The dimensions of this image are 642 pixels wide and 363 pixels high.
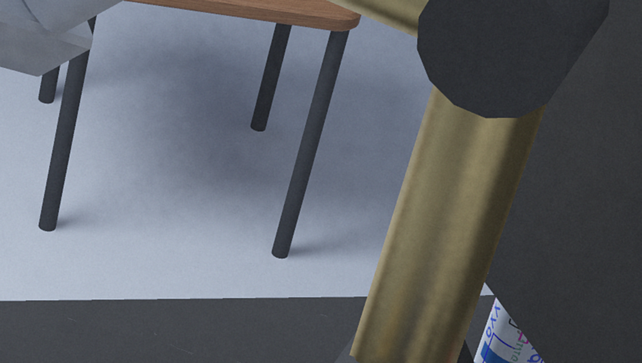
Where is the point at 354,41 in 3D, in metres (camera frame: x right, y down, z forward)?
(0.066, -0.275, 3.837)

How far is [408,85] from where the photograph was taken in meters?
3.74

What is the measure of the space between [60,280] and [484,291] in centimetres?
71.2

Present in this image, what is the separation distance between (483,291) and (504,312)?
173.1 cm

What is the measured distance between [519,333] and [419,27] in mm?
422

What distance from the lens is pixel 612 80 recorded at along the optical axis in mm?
1294

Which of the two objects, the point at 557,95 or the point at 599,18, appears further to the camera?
the point at 557,95

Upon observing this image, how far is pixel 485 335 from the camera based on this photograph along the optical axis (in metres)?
1.52

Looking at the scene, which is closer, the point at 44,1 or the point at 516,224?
the point at 44,1

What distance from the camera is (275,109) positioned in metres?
3.55

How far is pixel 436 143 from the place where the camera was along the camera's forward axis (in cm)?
119.0

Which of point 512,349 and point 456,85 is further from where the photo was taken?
point 512,349

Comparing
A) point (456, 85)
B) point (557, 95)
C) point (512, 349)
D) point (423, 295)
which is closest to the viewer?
point (456, 85)

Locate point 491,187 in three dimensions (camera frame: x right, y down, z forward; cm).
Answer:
(10.5, 0.3, 119.4)

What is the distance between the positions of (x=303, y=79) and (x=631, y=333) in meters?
2.41

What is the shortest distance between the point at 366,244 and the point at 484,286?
0.688ft

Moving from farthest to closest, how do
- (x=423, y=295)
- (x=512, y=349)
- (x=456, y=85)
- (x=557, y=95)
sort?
(x=512, y=349) → (x=557, y=95) → (x=423, y=295) → (x=456, y=85)

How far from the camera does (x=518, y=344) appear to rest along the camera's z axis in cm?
149.8

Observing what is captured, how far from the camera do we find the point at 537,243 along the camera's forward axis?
1383 mm

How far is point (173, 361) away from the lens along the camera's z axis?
1.53 metres

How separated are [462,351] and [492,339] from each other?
0.18 m

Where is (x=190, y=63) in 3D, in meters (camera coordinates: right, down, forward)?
(-0.243, -0.219, 3.618)

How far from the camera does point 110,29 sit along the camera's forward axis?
365.7 centimetres
